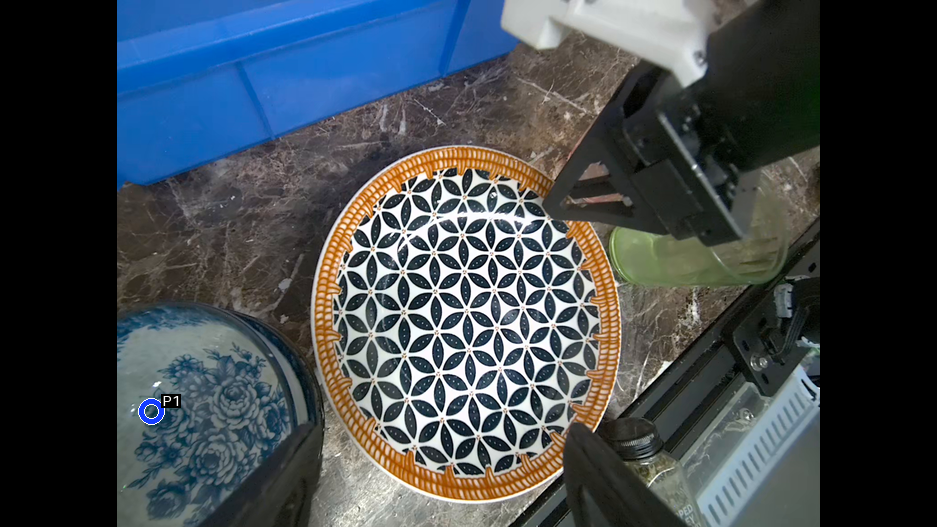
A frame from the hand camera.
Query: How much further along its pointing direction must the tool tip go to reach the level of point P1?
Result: approx. 49 mm
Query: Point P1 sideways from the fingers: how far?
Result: left by 145 mm
